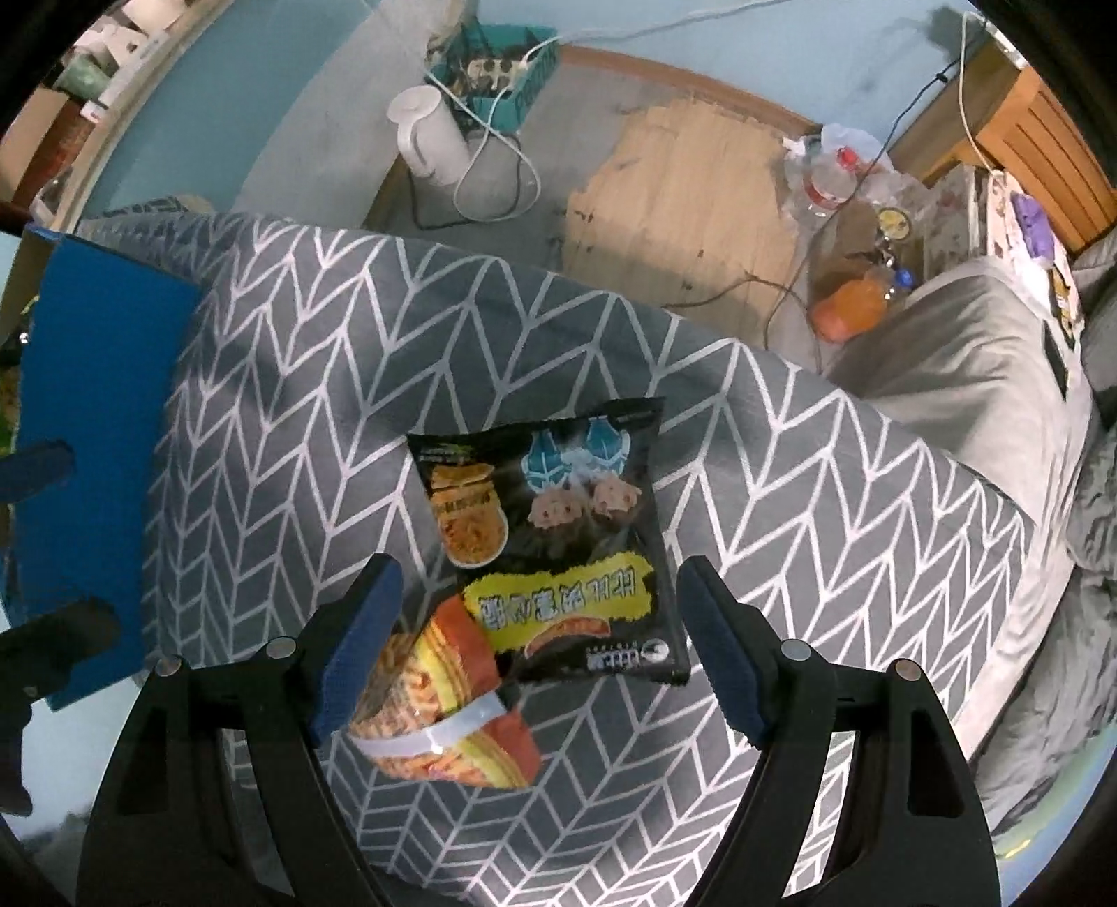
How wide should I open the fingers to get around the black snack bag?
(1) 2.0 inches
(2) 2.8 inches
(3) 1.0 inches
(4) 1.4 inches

(2)

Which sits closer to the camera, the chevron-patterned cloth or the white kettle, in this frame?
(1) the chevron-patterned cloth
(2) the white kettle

(1)

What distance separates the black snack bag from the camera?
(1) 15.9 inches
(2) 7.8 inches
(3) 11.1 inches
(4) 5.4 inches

(4)

